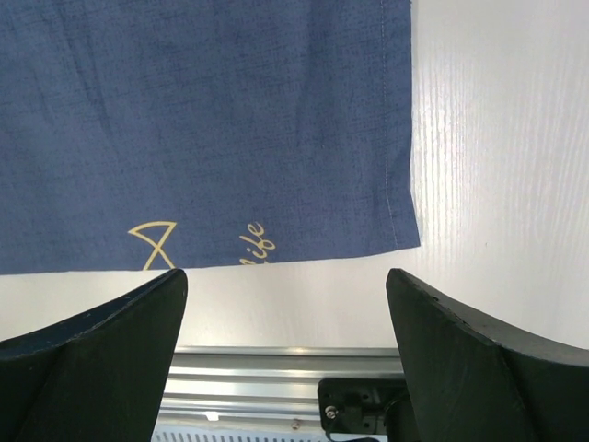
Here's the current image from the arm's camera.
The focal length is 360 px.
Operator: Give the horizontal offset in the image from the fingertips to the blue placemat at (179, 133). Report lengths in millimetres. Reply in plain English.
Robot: About 93mm left, I think.
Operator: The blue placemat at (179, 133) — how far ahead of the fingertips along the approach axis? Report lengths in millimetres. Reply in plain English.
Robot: Still 174mm.
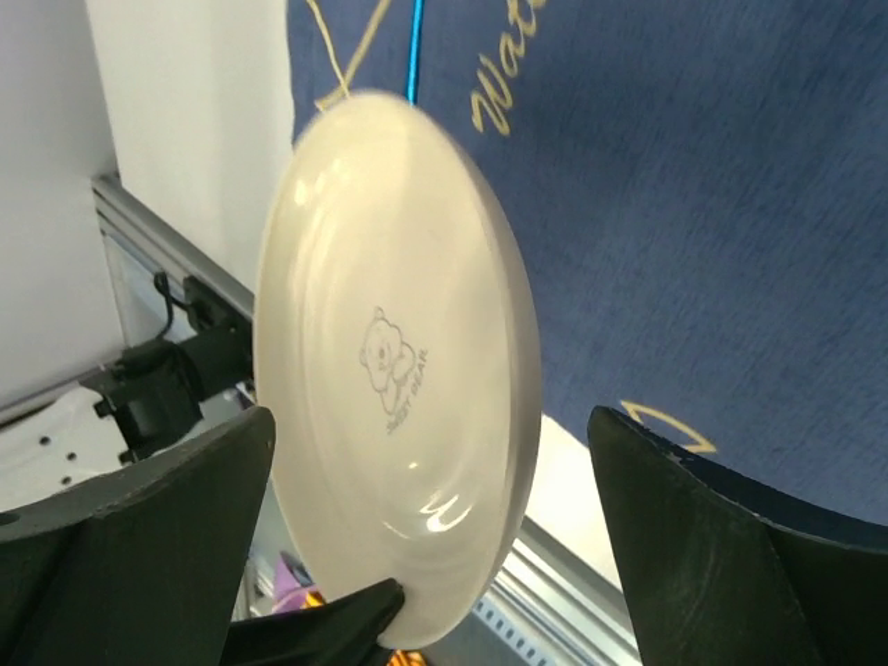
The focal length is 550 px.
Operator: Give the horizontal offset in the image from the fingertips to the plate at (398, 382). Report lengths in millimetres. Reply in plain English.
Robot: About 13mm left, I think.
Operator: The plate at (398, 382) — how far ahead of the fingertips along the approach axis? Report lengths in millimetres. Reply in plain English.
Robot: Still 41mm.
